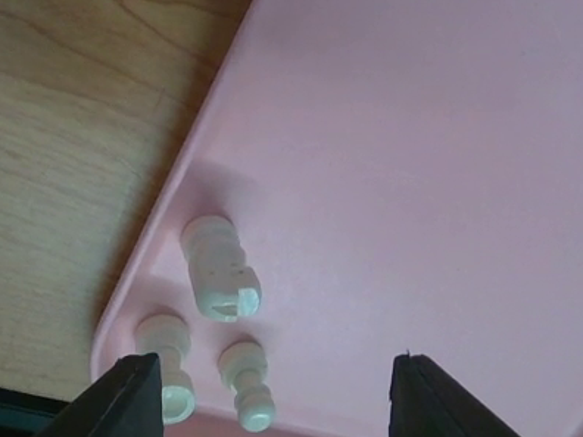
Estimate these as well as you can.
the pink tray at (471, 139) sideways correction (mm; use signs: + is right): 62
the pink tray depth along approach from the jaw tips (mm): 101
